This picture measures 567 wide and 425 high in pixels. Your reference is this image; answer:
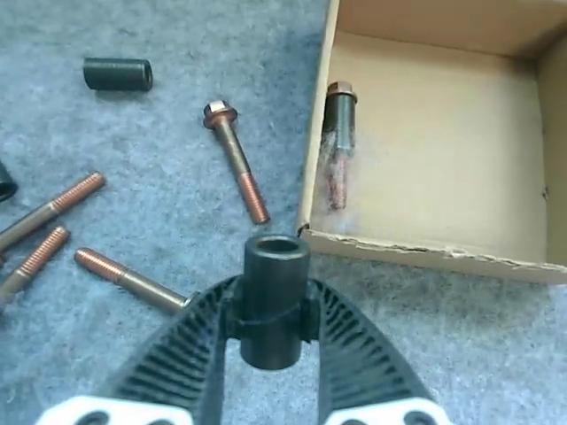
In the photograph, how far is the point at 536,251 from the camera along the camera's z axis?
23.2 cm

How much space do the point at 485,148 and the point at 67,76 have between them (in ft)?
0.85

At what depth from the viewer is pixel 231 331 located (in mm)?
115

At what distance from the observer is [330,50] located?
0.20 meters

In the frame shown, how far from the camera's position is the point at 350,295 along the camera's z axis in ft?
0.72

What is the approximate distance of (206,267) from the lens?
21.7cm

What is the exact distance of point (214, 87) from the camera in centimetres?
24.9

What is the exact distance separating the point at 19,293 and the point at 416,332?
0.685ft

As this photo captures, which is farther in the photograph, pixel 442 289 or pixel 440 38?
pixel 440 38

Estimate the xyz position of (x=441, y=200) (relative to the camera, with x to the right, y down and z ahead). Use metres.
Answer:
(0.087, -0.007, 0.237)

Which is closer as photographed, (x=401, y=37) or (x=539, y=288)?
(x=539, y=288)

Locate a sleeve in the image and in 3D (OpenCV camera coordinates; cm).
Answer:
(275, 297), at (-0.5, 2.4, 11.3)

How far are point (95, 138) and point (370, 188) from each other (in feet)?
0.54

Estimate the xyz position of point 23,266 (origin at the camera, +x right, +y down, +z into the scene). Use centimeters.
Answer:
(-13.7, 2.7, 20.3)

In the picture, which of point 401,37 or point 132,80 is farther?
point 401,37

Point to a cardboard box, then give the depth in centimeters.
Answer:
(426,17), 24.5 centimeters

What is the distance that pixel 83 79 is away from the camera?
244 millimetres

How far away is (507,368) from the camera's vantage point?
21.4cm

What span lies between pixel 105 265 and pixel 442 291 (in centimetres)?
18.2
